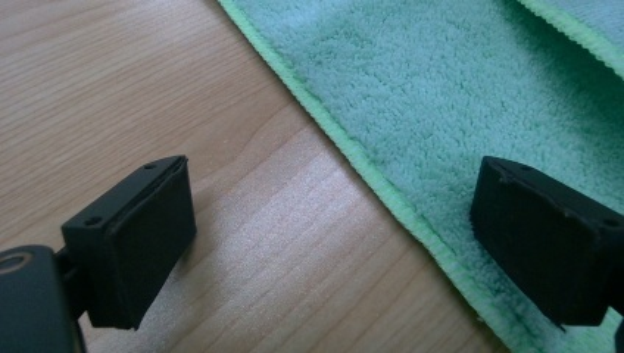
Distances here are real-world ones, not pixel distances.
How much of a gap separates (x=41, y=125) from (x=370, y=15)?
0.128 metres

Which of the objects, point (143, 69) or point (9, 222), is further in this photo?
point (143, 69)

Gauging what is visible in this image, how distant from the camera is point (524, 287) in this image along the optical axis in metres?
0.074

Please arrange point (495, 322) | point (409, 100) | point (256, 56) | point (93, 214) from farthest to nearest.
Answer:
point (256, 56) → point (409, 100) → point (495, 322) → point (93, 214)

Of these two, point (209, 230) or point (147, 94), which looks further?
point (147, 94)

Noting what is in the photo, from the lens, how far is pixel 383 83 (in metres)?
0.109

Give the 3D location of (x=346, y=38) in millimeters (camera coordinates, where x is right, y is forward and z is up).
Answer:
(13, 118, 51)

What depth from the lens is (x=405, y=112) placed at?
0.343 feet

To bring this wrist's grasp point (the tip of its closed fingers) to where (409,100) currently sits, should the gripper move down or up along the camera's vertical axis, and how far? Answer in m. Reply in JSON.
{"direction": "up", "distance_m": 0.033}

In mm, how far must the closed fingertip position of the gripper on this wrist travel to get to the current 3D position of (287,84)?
47

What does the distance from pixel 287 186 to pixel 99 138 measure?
0.227 feet

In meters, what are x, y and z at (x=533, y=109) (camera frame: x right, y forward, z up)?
(0.075, 0.107, 0.023)

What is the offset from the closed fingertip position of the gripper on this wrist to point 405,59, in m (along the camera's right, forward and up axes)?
(0.024, 0.001, 0.050)

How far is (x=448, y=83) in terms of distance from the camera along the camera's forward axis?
11.0 cm

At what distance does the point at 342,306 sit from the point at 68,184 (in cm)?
9.6

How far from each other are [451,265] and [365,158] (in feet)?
0.136

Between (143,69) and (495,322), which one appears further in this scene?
(143,69)

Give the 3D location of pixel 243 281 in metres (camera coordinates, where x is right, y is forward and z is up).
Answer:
(-0.020, 0.093, -0.031)

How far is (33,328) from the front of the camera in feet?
0.150

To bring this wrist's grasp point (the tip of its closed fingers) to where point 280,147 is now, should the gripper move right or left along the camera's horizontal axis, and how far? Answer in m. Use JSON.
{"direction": "left", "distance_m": 0.021}

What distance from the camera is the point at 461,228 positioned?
90mm

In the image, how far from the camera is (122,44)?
12.9 centimetres

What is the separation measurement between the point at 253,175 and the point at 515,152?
84 mm

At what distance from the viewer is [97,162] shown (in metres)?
0.108

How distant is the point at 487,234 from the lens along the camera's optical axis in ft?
0.278

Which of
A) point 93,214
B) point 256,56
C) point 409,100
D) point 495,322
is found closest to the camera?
point 93,214

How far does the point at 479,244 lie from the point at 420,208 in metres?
0.019
